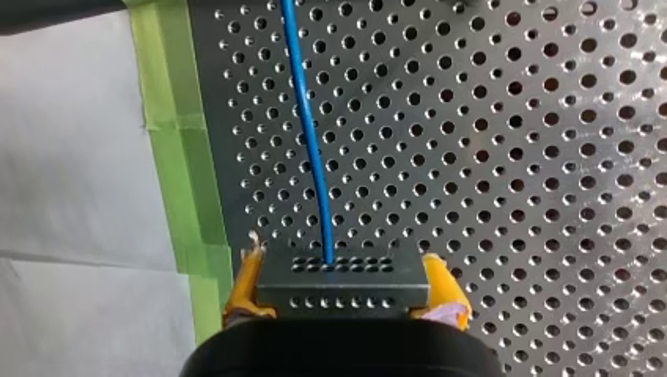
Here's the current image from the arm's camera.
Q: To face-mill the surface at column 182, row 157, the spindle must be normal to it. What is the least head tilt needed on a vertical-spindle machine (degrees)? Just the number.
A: 1
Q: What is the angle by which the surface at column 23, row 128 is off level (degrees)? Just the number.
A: 1
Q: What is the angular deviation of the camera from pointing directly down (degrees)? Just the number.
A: 21
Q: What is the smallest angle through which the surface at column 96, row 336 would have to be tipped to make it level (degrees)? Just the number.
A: 4
